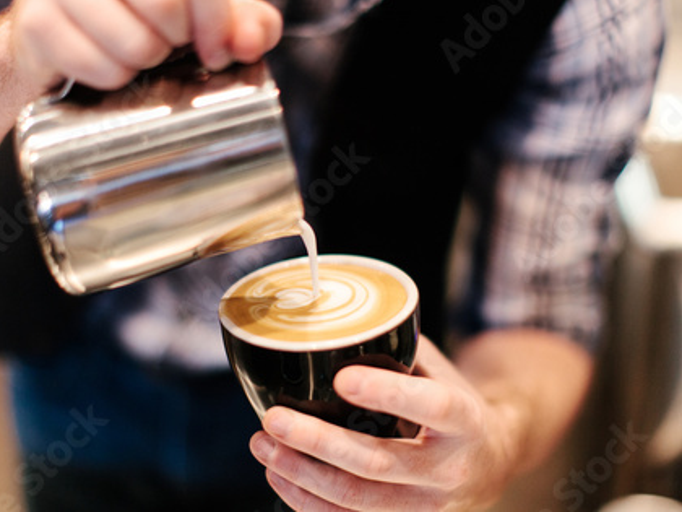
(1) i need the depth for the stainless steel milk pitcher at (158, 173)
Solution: Approximately 37.8 cm.
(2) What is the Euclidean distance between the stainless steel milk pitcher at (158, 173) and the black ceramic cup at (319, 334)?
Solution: 10.8 cm or so.
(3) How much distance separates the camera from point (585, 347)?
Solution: Looks like 62.6 cm.
